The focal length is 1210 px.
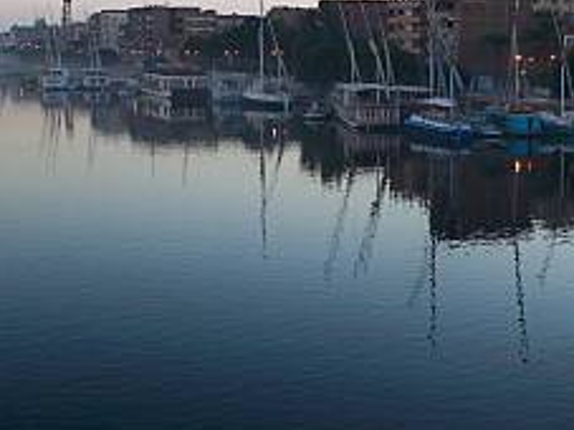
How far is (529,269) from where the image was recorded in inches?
1601

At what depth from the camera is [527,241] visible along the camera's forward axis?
46064 millimetres

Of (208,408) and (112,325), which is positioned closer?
(208,408)

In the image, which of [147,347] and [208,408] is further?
[147,347]

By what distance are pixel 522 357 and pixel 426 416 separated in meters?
5.24

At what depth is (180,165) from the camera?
74692 millimetres

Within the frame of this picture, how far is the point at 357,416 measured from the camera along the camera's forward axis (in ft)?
83.0

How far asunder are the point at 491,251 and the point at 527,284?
615cm

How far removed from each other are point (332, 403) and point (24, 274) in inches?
694

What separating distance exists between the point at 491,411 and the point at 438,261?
17.6 metres

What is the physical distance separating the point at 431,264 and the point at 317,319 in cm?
933

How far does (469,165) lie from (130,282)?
36.7 m

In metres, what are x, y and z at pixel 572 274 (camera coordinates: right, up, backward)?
(9.49, -2.02, -39.65)

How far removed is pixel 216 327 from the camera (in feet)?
108

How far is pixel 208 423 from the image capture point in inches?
989

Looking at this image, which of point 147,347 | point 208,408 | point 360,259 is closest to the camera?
point 208,408

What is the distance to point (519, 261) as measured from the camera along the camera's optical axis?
42.1 meters

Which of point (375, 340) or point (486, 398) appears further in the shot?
point (375, 340)

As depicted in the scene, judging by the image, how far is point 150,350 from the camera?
30646mm

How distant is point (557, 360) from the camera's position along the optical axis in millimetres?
29016

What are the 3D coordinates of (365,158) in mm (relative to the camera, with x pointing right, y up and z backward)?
(5077, 3666, -78218)

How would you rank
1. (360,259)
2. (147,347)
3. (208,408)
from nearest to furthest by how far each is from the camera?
(208,408) → (147,347) → (360,259)

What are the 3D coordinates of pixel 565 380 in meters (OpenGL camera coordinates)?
(6.32, -3.79, -27.26)
